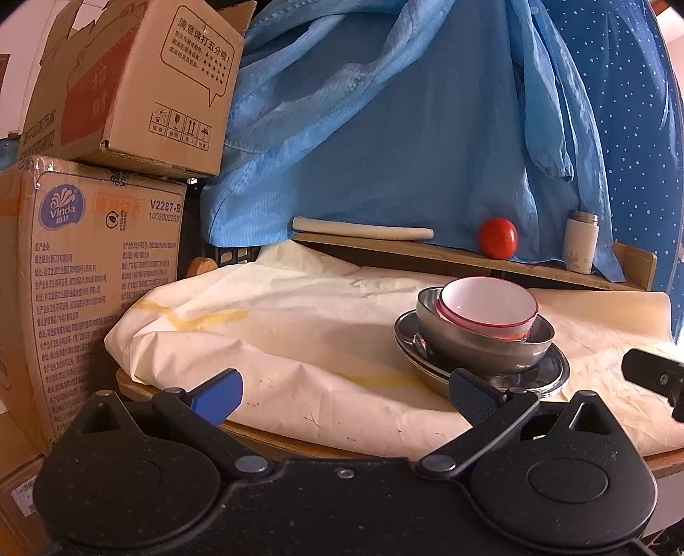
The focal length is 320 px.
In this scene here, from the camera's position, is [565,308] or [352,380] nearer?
[352,380]

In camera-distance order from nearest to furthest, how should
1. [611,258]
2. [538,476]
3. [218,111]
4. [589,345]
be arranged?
1. [538,476]
2. [218,111]
3. [589,345]
4. [611,258]

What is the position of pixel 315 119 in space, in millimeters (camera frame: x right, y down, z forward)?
(-36, -218, 346)

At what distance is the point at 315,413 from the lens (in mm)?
190

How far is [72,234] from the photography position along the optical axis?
192mm

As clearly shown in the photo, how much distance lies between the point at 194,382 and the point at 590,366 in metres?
0.391

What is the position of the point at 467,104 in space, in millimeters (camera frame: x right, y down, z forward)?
(214, -343, 462)

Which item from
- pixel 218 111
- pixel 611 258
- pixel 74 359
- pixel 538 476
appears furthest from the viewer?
pixel 611 258

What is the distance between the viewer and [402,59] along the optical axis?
1.161ft

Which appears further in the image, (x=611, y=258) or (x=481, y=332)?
(x=611, y=258)

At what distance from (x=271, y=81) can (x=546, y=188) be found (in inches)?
19.67

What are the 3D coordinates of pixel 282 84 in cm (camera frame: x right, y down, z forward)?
(-8.3, -28.5, 35.1)

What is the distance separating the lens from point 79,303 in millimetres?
210

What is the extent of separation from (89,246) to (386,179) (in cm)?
45.3

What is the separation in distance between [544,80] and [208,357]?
22.12 inches

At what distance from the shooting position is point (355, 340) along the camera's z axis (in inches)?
11.93

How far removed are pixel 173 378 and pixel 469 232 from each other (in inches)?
19.74

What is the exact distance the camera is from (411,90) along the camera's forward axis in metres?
0.470

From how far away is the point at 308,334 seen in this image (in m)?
0.299

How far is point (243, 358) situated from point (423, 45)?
0.486m

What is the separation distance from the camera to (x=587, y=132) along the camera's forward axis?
405 mm

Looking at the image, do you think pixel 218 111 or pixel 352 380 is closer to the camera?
pixel 352 380

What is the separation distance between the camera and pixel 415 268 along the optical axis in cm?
52.4
